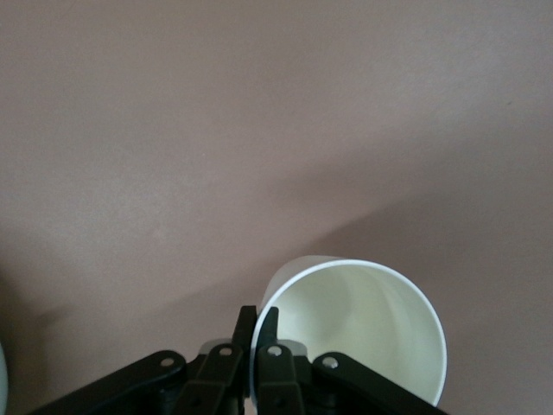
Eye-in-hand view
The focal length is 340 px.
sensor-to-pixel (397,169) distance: 12 in
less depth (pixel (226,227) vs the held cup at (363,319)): the held cup at (363,319)
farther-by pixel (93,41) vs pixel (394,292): 4 in
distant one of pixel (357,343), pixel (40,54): pixel (40,54)
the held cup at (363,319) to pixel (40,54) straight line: 13 in
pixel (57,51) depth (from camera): 11 in
